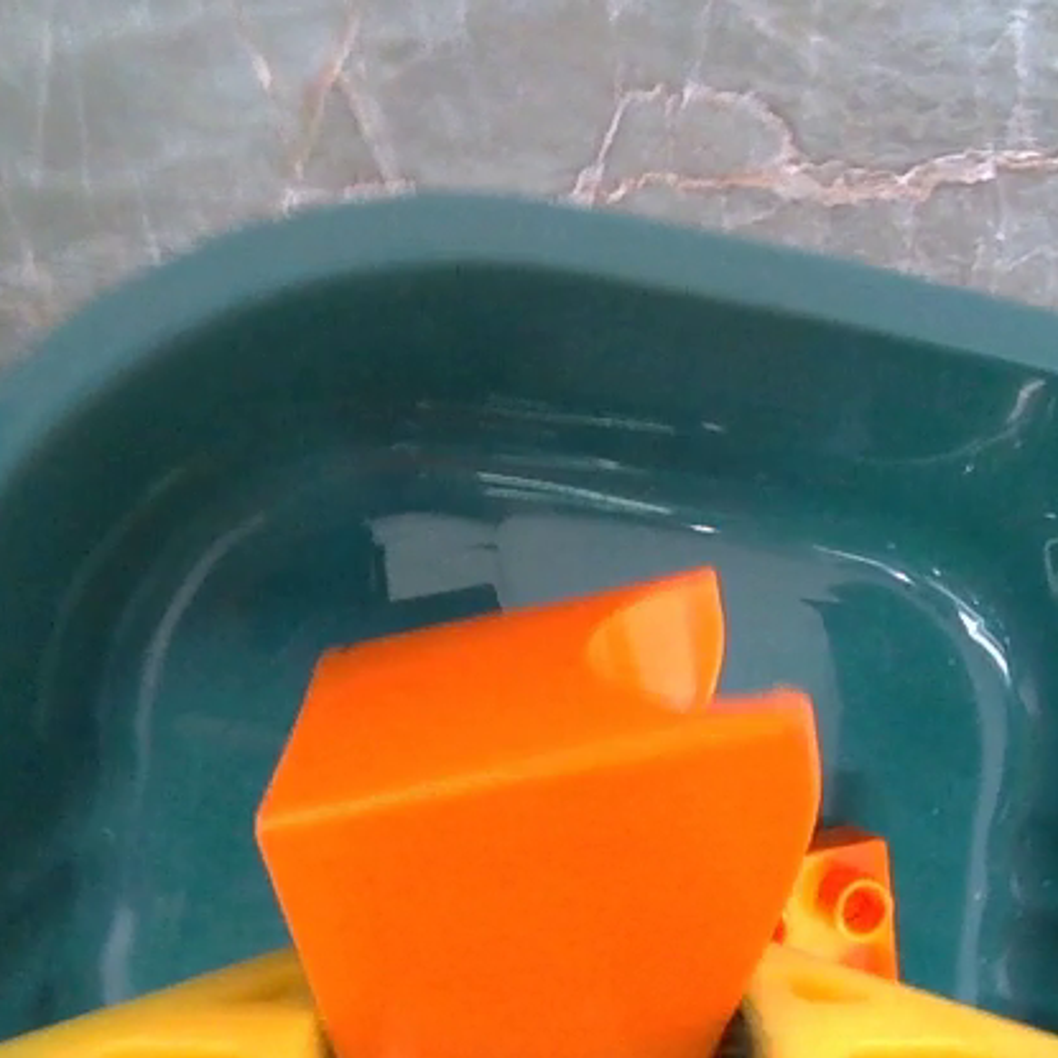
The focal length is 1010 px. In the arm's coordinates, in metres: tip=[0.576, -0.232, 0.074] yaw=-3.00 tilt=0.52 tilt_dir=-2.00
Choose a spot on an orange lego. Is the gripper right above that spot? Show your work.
Orange lego: at (539, 842)
Going straight down, the gripper lands at: (538, 985)
Error right in the image: about -0.006 m
Error up in the image: about 0.020 m
Image right, in the arm's axes = (cos(yaw), sin(yaw)) = (cos(-3.00), sin(-3.00)) = (-0.990, -0.141)
Image up, in the arm's axes = (-sin(yaw), cos(yaw)) = (0.141, -0.990)
Move = error right * image right + error up * image up = -0.006 * (-0.990, -0.141) + 0.020 * (0.141, -0.990) = (0.009, -0.019) m
Target = tip + move = (0.576, -0.232) + (0.009, -0.019) = (0.585, -0.251) m
Length of the move = sqrt(0.009^2 + (-0.019)^2) = 0.021 m
Lined up (within 0.02 m)? 0.021 >= 0.02, so no
